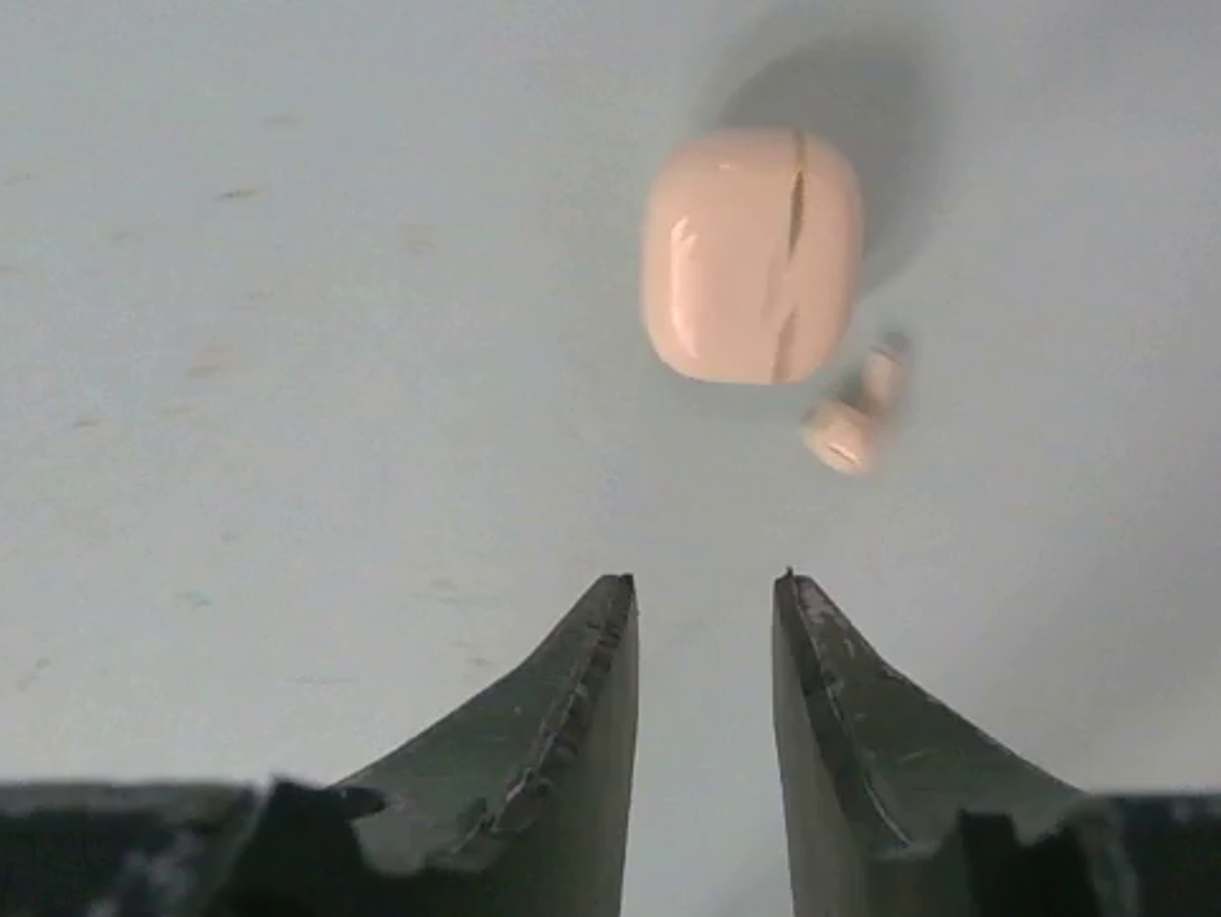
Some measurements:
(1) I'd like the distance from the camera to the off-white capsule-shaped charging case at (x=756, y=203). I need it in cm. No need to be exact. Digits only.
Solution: 21
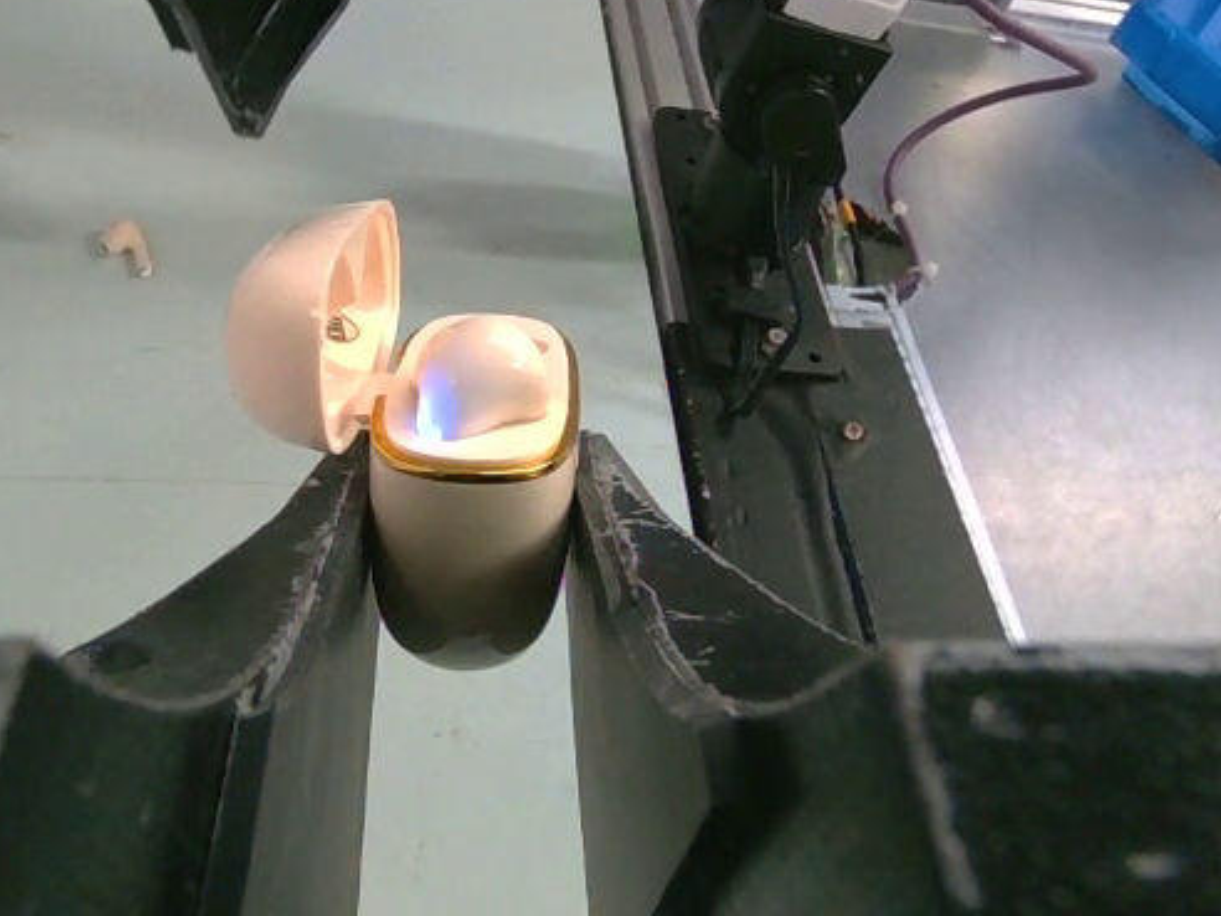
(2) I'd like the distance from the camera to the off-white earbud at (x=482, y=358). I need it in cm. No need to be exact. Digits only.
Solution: 12
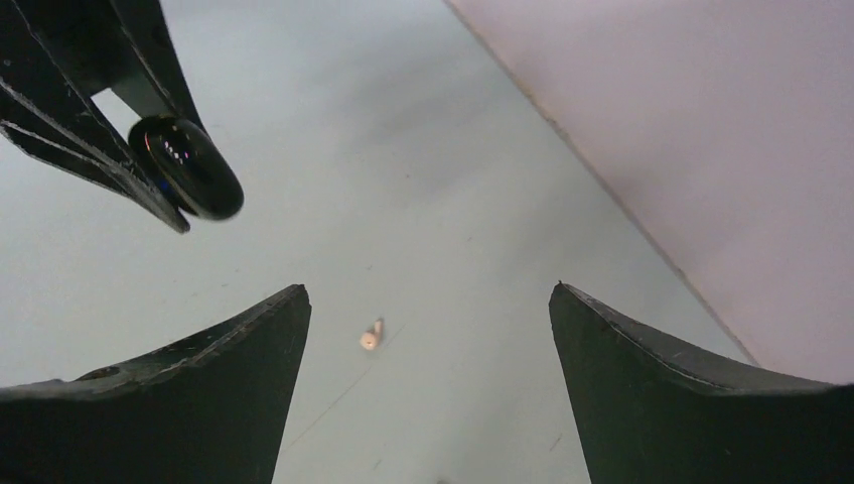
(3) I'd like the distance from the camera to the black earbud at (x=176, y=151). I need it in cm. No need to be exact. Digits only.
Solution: 18
